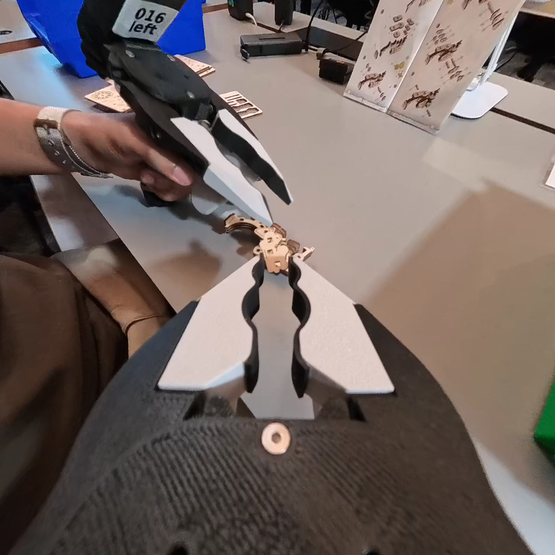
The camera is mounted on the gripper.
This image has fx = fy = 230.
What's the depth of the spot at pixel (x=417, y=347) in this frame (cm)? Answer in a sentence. From the viewpoint of this photo, the spot at pixel (x=417, y=347) is 18.9 centimetres away.
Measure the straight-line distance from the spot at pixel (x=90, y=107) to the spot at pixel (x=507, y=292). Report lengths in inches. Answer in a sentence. The straight-line distance between the spot at pixel (x=90, y=107) and the spot at pixel (x=507, y=292) is 24.4 inches.
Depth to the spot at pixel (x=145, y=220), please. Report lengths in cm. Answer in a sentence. The spot at pixel (x=145, y=220) has a depth from the camera of 25.6 centimetres.
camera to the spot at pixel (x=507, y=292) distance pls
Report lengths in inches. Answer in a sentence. Relative to the camera, the spot at pixel (x=507, y=292) sits at a depth of 8.5 inches.
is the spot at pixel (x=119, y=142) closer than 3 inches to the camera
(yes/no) no
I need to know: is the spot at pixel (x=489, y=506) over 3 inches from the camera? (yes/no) no
